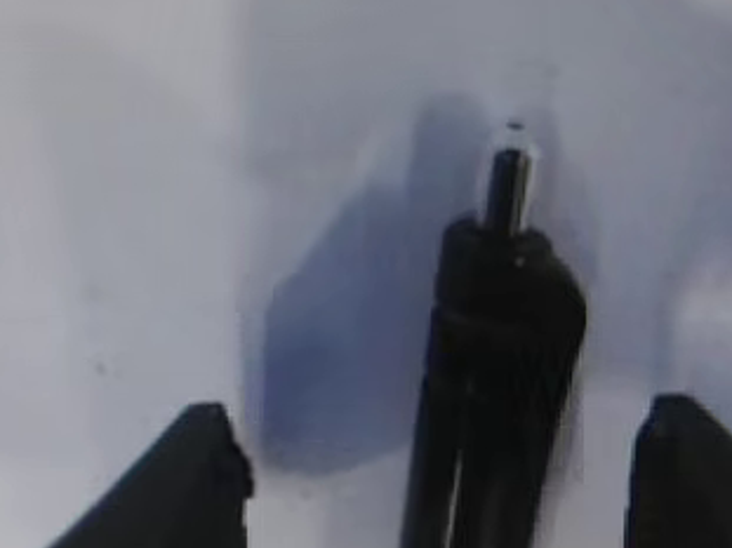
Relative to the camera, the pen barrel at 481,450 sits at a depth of 12.2 cm.
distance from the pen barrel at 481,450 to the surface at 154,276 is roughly 4.0 cm
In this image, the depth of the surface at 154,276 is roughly 12.7 cm.
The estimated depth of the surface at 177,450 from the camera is 10.4 cm.
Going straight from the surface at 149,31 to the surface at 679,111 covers 5.5 cm.
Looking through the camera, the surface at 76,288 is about 12.9 cm away.
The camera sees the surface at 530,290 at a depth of 11.6 cm.
